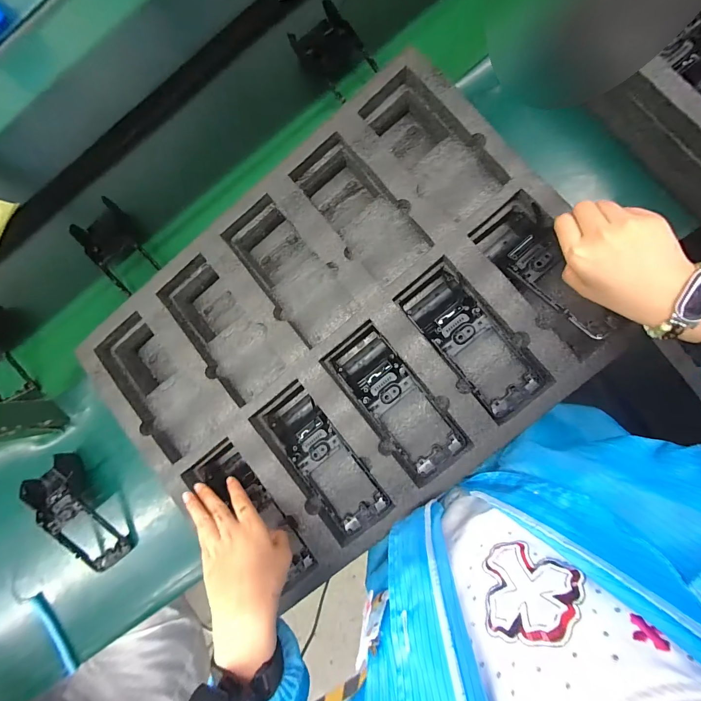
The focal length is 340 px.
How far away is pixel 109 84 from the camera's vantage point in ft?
2.342

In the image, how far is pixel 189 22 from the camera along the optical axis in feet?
2.208

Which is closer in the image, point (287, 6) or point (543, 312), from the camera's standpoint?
point (543, 312)

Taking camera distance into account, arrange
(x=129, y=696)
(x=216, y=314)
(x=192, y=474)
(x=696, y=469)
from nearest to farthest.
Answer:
(x=696, y=469) → (x=192, y=474) → (x=216, y=314) → (x=129, y=696)

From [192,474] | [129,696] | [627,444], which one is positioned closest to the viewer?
[627,444]

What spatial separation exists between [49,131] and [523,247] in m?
0.959

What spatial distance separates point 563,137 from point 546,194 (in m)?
0.147

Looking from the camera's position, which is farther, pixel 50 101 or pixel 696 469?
pixel 50 101

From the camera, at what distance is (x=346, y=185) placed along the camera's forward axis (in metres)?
0.474

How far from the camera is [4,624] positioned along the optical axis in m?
0.583

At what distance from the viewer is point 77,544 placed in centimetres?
52.6

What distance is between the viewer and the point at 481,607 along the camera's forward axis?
0.237 metres

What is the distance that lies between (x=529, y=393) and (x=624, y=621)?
0.761ft

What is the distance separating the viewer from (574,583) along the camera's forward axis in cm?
21.1

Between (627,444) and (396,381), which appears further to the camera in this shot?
(396,381)

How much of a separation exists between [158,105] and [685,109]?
2.479ft

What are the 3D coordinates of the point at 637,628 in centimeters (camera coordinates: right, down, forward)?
(15.3, 14.8, 17.7)

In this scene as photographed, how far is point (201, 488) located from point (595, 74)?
2.319ft

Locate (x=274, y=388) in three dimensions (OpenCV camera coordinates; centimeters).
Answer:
(-9.4, 4.7, 42.1)

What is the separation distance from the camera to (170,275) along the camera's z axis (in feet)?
1.476

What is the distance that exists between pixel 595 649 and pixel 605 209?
1.105ft

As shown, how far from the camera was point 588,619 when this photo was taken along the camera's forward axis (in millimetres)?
189

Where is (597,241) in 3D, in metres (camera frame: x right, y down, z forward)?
(0.225, -0.100, 0.296)
